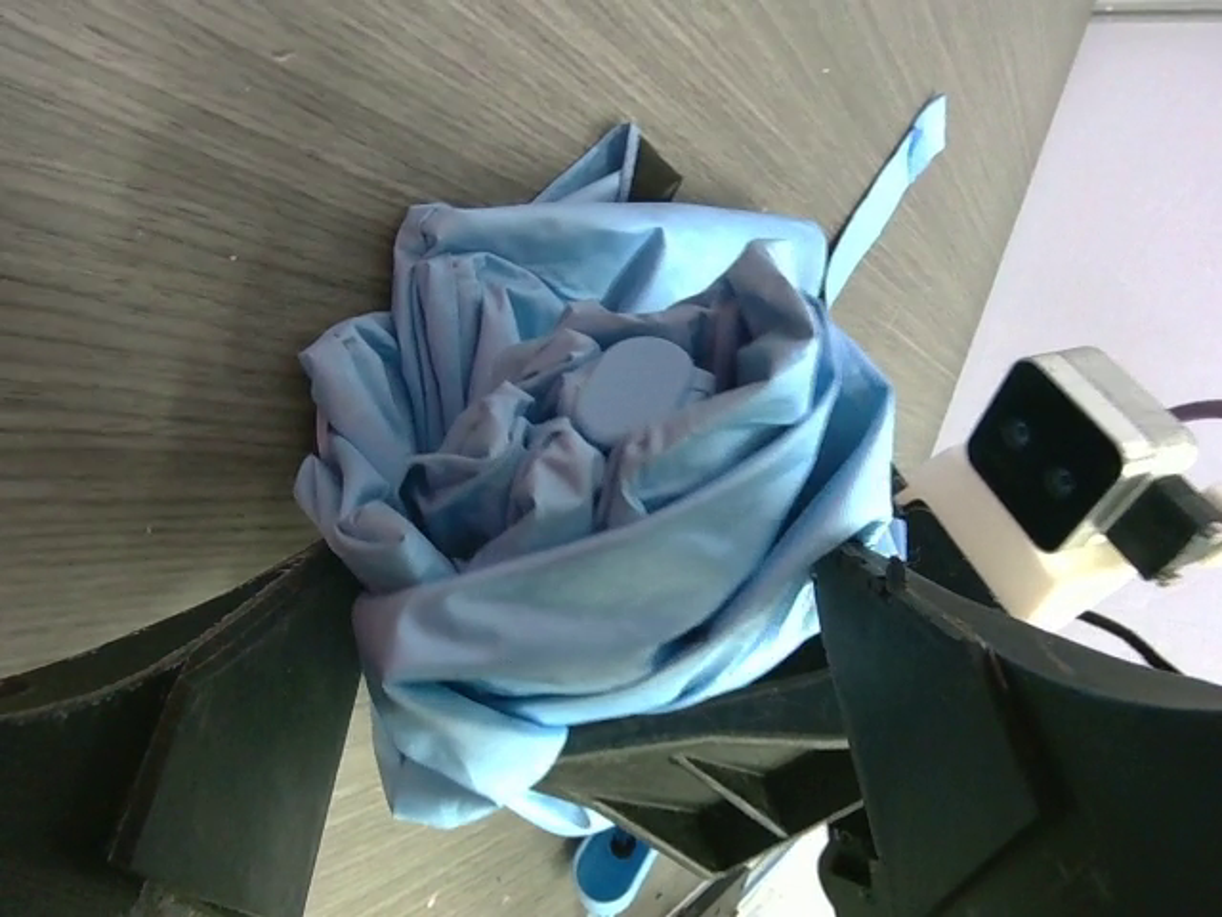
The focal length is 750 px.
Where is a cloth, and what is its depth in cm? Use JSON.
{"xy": [558, 583], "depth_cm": 12.5}
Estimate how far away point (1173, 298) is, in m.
0.591
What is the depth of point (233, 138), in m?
0.121
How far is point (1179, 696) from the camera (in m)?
0.068
